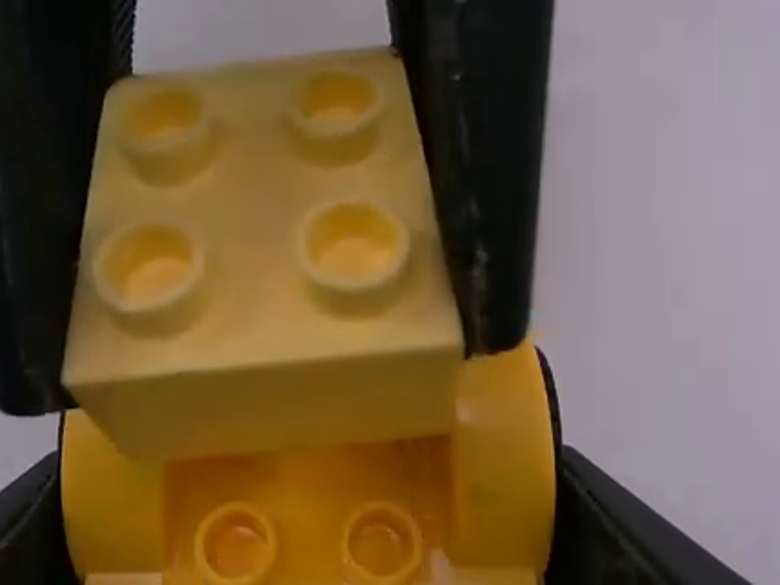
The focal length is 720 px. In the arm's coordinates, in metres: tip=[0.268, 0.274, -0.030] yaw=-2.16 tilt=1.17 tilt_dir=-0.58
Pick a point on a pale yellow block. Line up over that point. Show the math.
Pale yellow block: at (262, 247)
Going straight down, the gripper lands at: (314, 491)
Offset right in the picture ≈ -0.004 m
Offset up in the picture ≈ 0.006 m
Picture right, in the arm's axes = (cos(yaw), sin(yaw)) = (cos(-2.16), sin(-2.16)) = (-0.556, -0.831)
Picture up, in the arm's axes = (-sin(yaw), cos(yaw)) = (0.831, -0.556)
Move = offset right × picture right + offset up × picture up = -0.004 × (-0.556, -0.831) + 0.006 × (0.831, -0.556) = (0.007, 0.000) m
Goal = tip + move = (0.268, 0.274) + (0.007, 0.000) = (0.275, 0.274) m
Distance to move = √(0.007² + 0.000²) = 0.007 m
Lined up before the move (within 0.02 m)? 0.007 < 0.02, so yes
